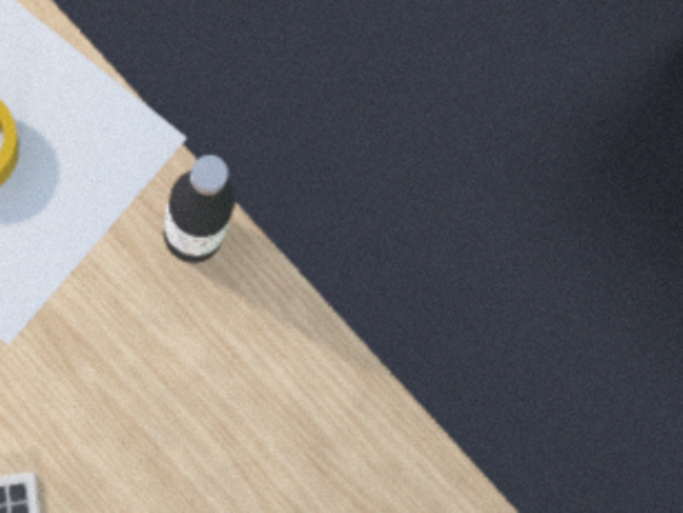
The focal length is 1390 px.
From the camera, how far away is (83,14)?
2082 millimetres

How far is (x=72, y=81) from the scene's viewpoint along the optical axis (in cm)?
140.1

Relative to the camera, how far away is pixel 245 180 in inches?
81.48

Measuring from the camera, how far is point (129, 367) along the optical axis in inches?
53.18

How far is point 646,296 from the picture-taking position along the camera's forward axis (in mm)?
2134

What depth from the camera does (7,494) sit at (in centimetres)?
129.3
